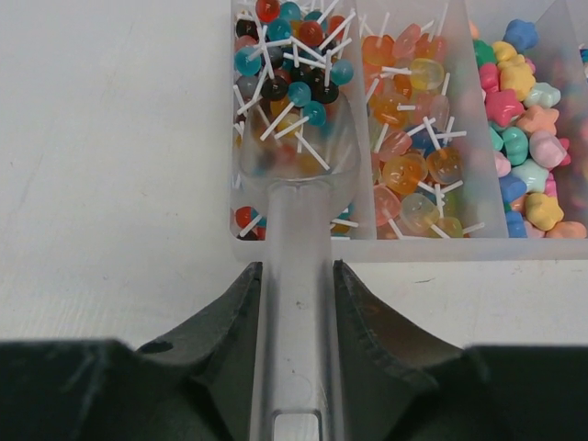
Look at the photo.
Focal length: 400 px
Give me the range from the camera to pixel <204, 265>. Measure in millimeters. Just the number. 240
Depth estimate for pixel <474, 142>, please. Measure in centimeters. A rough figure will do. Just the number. 23
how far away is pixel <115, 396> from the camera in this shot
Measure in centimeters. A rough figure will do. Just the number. 4
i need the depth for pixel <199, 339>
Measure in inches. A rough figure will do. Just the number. 3
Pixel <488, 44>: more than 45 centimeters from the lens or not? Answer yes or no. No
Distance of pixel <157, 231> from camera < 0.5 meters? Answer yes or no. Yes
